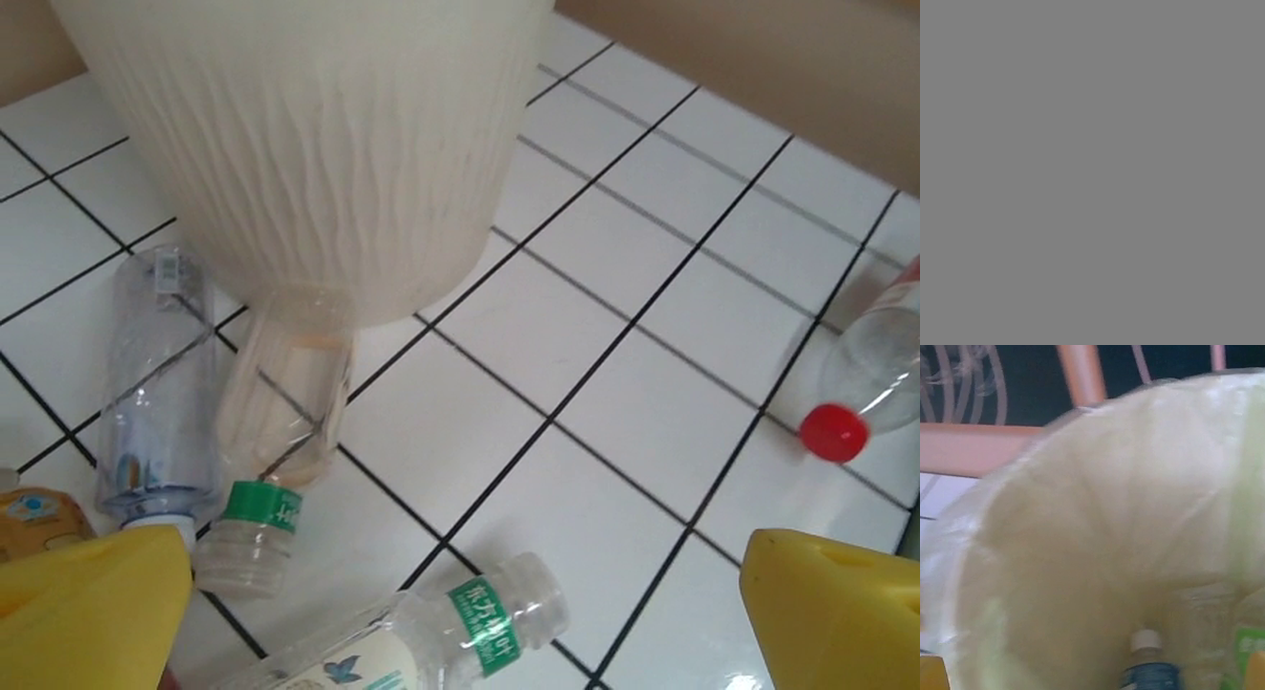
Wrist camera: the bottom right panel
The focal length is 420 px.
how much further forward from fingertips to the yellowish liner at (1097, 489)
~0.197 m.
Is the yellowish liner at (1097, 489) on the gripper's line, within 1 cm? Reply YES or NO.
NO.
